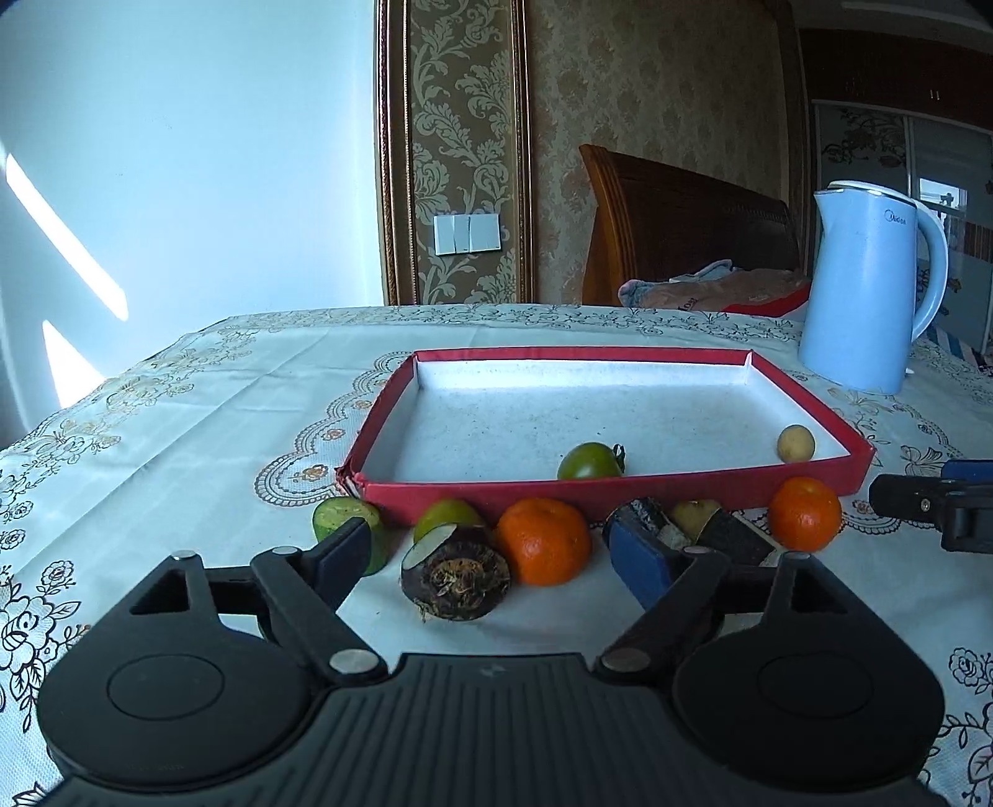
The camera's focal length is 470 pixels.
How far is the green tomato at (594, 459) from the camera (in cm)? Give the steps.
Physical span ≈ 3.4 cm
Opposite edges: (561, 461), (623, 458)
Span in pixels = √((623 - 561)² + (461 - 458)²) = 62 px
Depth = focal length × physical span / span in pixels = 470 × 3.4 / 62 = 25.8 cm
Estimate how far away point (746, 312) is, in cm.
112.3
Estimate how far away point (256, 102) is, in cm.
68.8
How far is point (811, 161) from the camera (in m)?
2.307
